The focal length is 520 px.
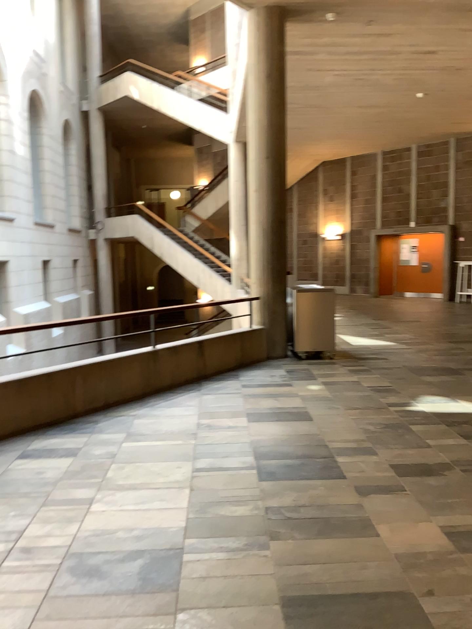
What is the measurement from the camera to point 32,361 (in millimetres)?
4770

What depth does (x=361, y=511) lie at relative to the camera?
304 centimetres

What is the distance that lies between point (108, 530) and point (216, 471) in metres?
0.94

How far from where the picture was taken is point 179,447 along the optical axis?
4.12m

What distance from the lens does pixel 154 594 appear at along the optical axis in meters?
2.36

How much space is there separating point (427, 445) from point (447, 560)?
5.13ft

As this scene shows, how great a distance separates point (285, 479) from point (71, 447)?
177cm

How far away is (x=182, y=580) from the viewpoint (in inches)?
96.7

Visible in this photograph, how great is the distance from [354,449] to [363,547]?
4.40ft

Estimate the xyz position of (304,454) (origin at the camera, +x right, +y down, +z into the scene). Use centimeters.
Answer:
(52, 110, 390)

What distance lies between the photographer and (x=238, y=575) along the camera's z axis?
2.47 meters

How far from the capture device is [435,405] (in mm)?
4945

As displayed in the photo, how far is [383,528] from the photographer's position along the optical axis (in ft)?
9.32

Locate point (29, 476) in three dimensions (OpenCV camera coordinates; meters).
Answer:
(-1.43, 1.18, 3.63)

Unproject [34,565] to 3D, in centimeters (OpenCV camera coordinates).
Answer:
(-99, 127, 258)

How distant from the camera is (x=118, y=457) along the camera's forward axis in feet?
12.9
